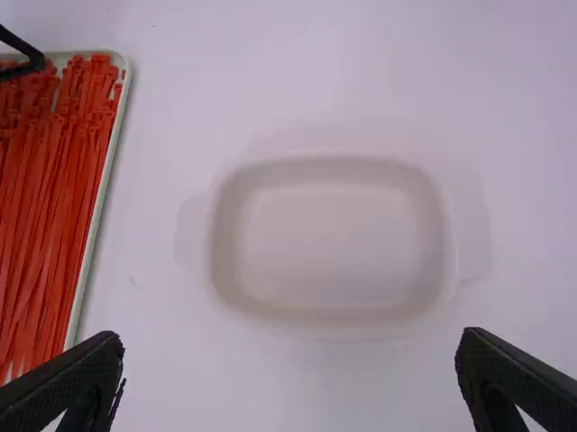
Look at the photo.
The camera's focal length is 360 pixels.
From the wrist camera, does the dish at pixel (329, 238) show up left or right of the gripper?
I'm going with right.
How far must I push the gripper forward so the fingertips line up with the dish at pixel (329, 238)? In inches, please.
About 7.9 inches along the axis.
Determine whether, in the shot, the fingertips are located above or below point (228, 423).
In the shot, the fingertips are above point (228, 423).
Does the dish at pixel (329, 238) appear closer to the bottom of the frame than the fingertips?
No.
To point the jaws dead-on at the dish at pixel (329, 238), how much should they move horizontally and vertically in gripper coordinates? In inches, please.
It's 1.3 inches right and 3.0 inches down.
